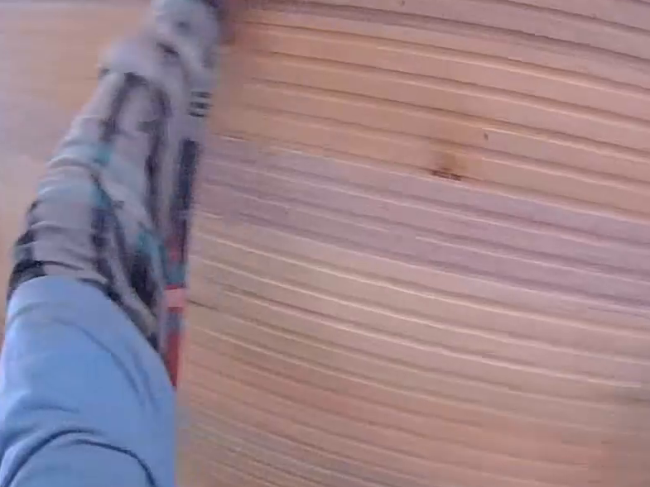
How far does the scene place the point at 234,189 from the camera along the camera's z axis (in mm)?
436

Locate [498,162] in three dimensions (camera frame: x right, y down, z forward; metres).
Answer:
(0.126, -0.059, 0.354)

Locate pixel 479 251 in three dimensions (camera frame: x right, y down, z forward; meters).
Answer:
(0.116, 0.007, 0.371)

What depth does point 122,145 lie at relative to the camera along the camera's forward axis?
0.980 ft

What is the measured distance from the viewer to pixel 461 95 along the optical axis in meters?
0.35

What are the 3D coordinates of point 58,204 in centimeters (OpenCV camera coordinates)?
(-16.4, -1.7, 27.8)

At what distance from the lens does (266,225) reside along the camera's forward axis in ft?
1.41

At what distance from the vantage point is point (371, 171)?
1.278 feet

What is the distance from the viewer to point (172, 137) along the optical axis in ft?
1.09

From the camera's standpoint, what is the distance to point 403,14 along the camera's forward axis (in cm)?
35.3

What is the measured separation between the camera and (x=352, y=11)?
0.37 meters

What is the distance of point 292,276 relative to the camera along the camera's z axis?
0.43 meters
